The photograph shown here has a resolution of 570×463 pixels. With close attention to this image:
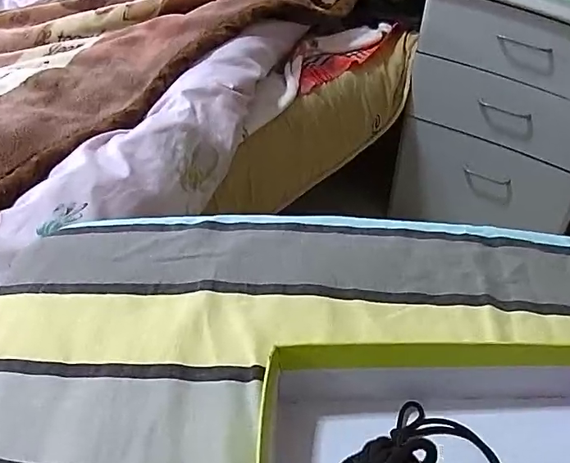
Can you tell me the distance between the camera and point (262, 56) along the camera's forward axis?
0.704m

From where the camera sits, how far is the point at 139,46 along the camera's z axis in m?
0.753

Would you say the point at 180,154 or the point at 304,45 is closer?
the point at 180,154

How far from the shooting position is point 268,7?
73.4 cm

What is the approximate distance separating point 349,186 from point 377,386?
0.966 metres

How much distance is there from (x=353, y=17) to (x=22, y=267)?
873mm

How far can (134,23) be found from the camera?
35.08 inches

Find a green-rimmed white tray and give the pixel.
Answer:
(274,458)

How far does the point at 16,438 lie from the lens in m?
0.180

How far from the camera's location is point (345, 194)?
44.43 inches

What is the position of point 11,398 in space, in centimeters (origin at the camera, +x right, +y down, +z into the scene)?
(-12.8, 6.4, 19.7)

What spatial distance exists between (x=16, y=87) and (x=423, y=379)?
776mm

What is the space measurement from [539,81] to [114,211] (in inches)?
29.04

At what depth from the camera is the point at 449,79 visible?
0.900 meters

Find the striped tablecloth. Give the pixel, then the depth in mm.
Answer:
[93, 442], 179 mm

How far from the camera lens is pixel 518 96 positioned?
840 millimetres

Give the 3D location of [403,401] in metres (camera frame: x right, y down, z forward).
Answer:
(0.046, 0.067, 0.187)

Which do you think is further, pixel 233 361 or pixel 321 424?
pixel 233 361

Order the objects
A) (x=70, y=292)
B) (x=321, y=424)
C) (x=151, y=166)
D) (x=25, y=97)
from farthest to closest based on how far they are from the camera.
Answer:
(x=25, y=97) > (x=151, y=166) > (x=70, y=292) > (x=321, y=424)
